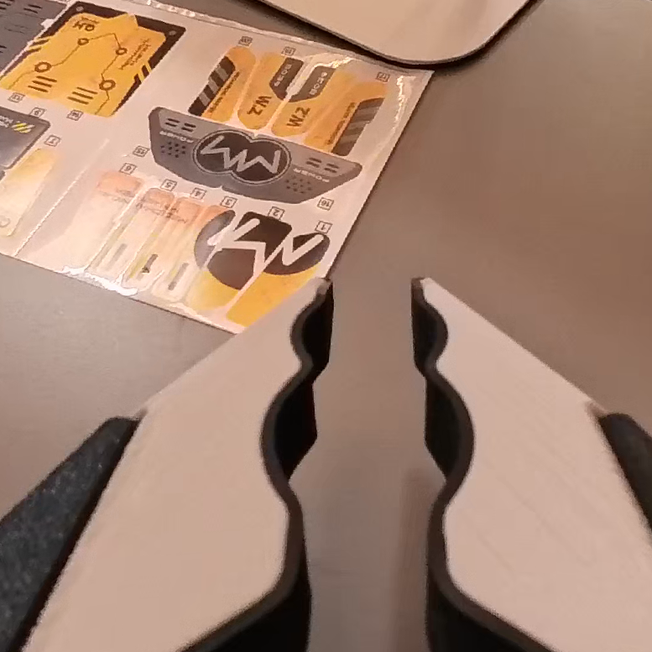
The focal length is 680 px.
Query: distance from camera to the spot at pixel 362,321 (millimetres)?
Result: 198 mm
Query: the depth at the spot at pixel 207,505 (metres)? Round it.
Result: 0.08 m
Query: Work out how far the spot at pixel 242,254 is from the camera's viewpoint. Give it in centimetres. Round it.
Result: 21 cm
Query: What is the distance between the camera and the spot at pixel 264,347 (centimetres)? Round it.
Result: 11 cm
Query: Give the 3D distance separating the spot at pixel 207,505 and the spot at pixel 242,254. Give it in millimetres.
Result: 140 mm
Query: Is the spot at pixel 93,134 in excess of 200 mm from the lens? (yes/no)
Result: Yes
